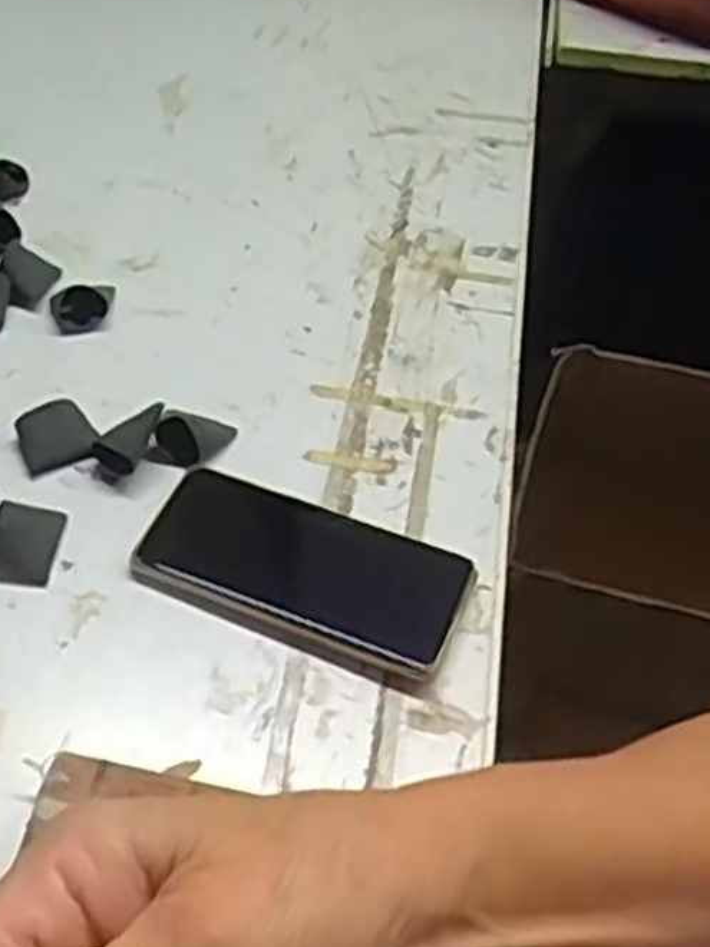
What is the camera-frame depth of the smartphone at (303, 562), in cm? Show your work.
Opposite edges: (152, 521), (453, 628)
Real size parallel to the image plane: about 16.0 cm
Size in pixels = sqrt((453 - 152)^2 + (628 - 521)^2) = 319 px
Focal length: about 1030 px
Distance from the camera = focal length * real size / size in pixels = 1030 * 16.0 / 319 = 51.7 cm
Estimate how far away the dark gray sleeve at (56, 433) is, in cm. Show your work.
Opposite edges: (20, 455), (93, 426)
Real size parallel to the image plane: about 4.4 cm
Size in pixels = sqrt((93 - 20)^2 + (455 - 426)^2) = 79 px
Distance from the camera = focal length * real size / size in pixels = 1030 * 4.4 / 79 = 57.4 cm
